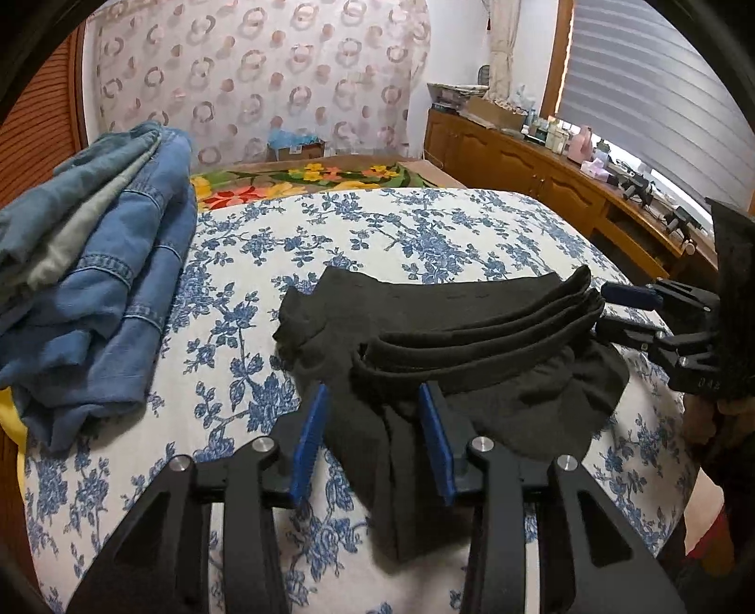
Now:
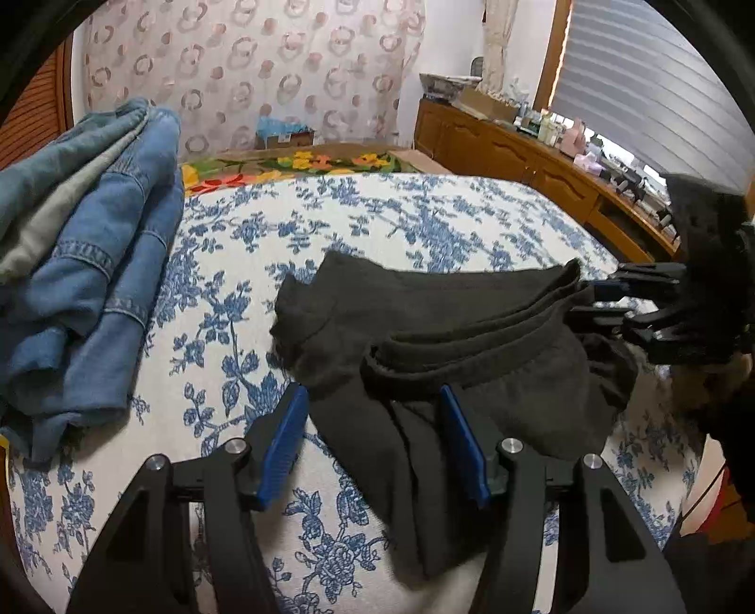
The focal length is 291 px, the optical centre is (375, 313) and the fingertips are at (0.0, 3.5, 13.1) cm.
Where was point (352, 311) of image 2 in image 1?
[347, 318]
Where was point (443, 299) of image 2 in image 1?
[432, 309]
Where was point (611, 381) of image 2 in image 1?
[595, 386]
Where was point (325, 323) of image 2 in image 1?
[322, 329]
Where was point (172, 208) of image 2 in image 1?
[186, 223]
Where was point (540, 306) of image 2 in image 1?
[540, 315]
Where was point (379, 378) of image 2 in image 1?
[366, 376]
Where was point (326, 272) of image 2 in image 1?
[324, 286]
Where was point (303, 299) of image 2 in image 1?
[304, 308]
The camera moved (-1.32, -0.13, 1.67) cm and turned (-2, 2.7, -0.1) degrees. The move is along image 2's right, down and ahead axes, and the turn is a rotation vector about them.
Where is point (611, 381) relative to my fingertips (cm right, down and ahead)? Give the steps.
Match in image 1: (595, 386)
Lens distortion: too large to triangulate
Depth by eye: about 12.9 cm
Right of the camera: about 14.2 cm
Down from the camera: about 4.1 cm
Offset = (right, down, depth) - fingertips = (14.2, 4.1, 12.9) - (0.0, 3.5, 13.1) = (14.2, 0.6, -0.2) cm
If I closed now, would that point be between the fingertips? no
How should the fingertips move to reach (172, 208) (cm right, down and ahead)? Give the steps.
Match in image 1: (186, 223)
Lens distortion: too large to triangulate
Depth by eye: about 20.0 cm
Right of the camera: about -18.1 cm
Down from the camera: about -9.4 cm
Offset = (right, down, depth) - fingertips = (-18.1, -9.4, 20.0) - (0.0, 3.5, 13.1) = (-18.1, -12.9, 6.9) cm
If I closed now, would that point be between the fingertips? no
